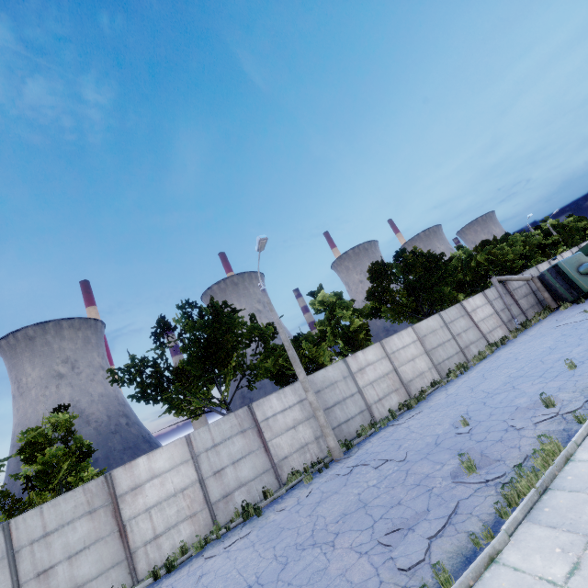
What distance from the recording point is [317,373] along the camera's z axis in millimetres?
15586

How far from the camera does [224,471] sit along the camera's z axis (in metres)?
12.3

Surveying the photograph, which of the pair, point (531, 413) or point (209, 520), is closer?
point (531, 413)

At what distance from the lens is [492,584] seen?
429cm

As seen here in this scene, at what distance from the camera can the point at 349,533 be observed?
23.6ft

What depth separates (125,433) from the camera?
73.3 metres

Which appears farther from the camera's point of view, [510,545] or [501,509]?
[501,509]

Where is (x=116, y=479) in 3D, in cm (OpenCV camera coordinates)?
(-667, 695, 1103)

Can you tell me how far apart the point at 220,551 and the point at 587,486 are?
393 inches

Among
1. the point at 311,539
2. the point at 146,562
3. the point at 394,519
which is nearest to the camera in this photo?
the point at 394,519

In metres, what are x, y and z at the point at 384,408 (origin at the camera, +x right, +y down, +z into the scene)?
(4.95, 6.26, 16.08)

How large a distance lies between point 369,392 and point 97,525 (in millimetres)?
12781

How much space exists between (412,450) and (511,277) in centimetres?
2075

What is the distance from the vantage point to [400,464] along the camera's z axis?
959 centimetres

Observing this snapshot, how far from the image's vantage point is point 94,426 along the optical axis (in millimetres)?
69875

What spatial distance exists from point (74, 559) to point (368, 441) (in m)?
11.5

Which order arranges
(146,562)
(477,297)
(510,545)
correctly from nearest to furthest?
(510,545)
(146,562)
(477,297)

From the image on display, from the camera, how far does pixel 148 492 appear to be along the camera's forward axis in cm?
1119

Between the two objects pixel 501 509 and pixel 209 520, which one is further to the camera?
pixel 209 520

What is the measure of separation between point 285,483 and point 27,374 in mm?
88392

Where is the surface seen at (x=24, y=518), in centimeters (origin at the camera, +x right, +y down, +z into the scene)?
(-891, 742, 971)

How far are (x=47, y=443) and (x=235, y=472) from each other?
952 centimetres

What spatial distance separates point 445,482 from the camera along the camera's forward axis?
7.38m
